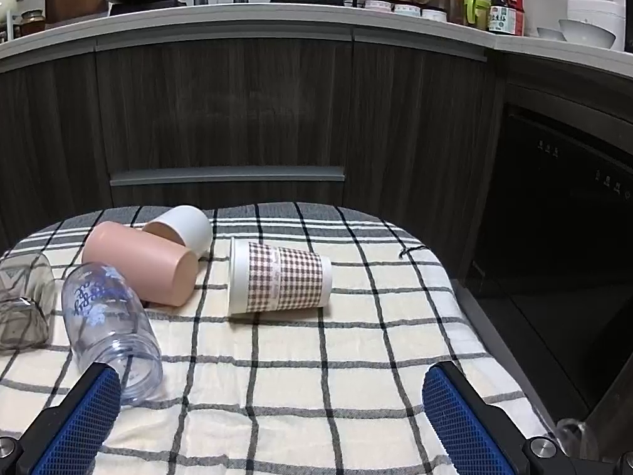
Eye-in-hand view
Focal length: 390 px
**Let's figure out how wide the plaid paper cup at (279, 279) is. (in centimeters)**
6

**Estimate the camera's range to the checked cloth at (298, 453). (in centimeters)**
23

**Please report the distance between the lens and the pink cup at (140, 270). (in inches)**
14

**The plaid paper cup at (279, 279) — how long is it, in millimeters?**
93

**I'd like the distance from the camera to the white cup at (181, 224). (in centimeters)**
40

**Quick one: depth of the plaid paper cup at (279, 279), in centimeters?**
33

